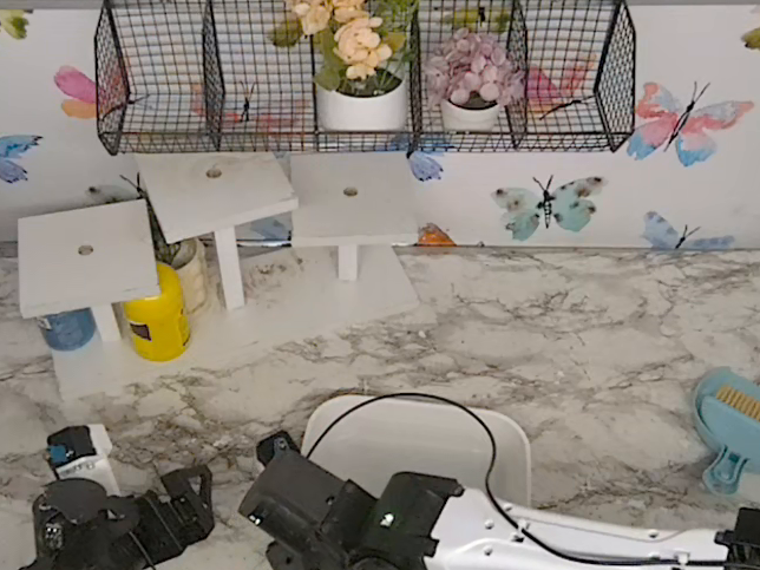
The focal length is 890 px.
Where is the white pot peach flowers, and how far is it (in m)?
(359, 34), 0.828 m
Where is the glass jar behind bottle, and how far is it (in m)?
(197, 256), 1.111 m
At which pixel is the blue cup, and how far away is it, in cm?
(74, 329), 107.8 cm
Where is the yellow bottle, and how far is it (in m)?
(158, 329), 1.039 m
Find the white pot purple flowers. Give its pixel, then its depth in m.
(471, 77), 0.887 m
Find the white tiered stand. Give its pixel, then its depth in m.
(102, 259), 1.015 m
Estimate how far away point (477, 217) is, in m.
1.24
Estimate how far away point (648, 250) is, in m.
1.25
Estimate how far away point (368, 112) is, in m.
0.94
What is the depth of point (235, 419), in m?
1.06
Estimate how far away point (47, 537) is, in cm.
66.1
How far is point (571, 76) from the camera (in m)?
1.02
